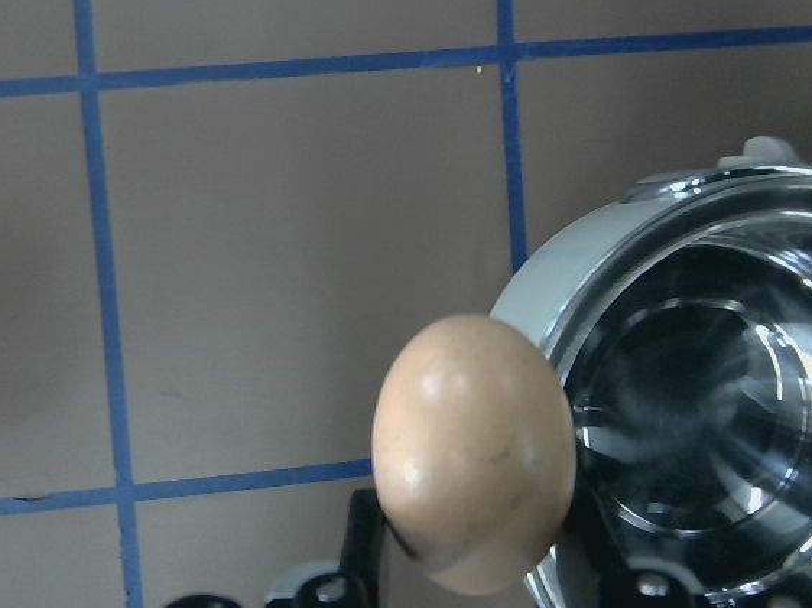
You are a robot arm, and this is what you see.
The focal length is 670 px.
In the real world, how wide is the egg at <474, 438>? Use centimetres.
Probably around 4.5cm.
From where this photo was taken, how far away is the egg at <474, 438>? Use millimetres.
It's about 138mm away.
